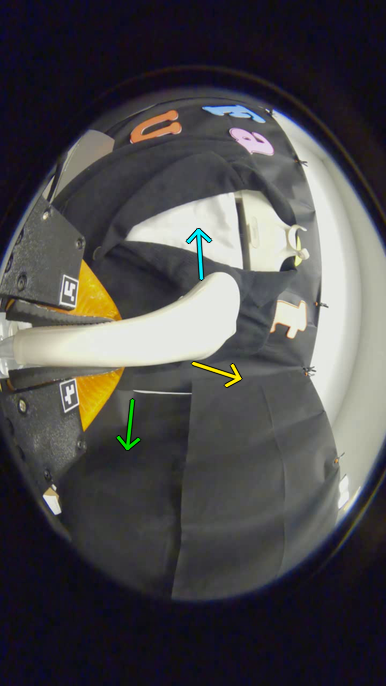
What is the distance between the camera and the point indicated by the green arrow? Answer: 0.574 m
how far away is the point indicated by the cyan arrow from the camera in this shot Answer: 0.182 m
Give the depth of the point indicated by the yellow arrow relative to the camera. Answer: 0.773 m
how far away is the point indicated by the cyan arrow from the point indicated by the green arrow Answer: 0.747 m
